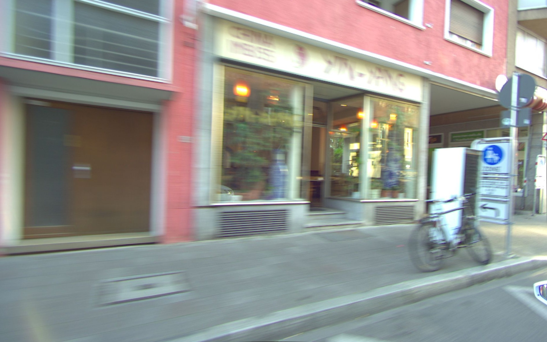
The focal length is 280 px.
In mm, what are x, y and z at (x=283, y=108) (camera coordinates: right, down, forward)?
(178, -1318, 5936)

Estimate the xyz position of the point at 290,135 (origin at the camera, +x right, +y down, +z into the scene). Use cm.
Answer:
(32, -77, 597)

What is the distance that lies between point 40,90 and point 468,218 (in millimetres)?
6737

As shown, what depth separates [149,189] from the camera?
4.87m

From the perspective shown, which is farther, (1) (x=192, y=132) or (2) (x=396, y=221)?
(2) (x=396, y=221)

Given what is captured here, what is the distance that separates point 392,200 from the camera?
724 centimetres

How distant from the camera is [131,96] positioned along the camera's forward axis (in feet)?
14.5

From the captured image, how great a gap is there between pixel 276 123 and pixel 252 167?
100 cm

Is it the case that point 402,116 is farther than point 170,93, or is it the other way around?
point 402,116

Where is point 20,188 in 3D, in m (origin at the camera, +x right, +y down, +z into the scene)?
(-3.73, 0.21, 4.10)

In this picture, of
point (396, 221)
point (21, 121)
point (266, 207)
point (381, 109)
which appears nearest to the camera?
point (21, 121)

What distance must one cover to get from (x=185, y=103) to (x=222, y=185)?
5.73 ft

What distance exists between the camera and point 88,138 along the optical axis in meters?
4.47

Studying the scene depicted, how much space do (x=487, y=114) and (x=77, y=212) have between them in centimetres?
1446

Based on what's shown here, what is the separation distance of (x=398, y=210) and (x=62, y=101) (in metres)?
7.50

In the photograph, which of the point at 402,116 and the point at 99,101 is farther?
the point at 402,116

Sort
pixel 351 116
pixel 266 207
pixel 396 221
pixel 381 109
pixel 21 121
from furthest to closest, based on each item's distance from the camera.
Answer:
1. pixel 351 116
2. pixel 381 109
3. pixel 396 221
4. pixel 266 207
5. pixel 21 121

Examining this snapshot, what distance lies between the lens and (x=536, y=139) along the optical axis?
11.1 meters

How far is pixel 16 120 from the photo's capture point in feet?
13.3

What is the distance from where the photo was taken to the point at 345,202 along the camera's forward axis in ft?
23.3

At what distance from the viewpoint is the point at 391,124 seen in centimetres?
745

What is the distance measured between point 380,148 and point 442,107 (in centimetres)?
539

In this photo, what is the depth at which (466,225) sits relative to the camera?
459 cm
